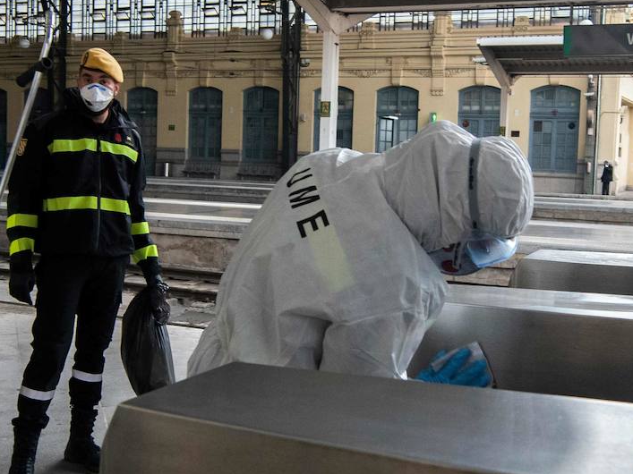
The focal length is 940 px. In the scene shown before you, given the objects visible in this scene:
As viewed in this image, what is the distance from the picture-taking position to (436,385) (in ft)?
4.98

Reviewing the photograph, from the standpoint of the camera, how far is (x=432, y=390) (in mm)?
1468

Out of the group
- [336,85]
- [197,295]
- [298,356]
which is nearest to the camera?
[298,356]

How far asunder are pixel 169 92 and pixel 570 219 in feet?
65.2

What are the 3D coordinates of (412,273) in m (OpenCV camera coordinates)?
(0.19, 0.08, 1.95)

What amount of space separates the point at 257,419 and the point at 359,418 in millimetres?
141

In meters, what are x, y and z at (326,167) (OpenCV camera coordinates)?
(0.02, -0.16, 2.14)

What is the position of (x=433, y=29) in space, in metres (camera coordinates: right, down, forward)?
(3.62, -6.46, 30.36)

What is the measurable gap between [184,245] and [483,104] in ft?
69.5

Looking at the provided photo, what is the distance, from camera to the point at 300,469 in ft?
3.92

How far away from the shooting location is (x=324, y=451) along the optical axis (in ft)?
3.88

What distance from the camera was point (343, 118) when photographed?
31807mm

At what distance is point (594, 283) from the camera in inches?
163

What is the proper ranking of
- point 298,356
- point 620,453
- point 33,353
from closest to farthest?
point 620,453, point 298,356, point 33,353

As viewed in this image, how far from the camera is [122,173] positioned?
406 cm

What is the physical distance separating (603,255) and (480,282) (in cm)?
529

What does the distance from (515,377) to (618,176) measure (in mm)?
30566

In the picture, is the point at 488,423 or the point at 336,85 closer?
the point at 488,423

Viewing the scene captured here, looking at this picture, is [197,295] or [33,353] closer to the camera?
[33,353]

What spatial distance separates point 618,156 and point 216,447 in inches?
1226

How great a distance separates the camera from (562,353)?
2552 mm

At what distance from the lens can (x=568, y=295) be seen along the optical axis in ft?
9.75

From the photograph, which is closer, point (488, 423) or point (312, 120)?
point (488, 423)
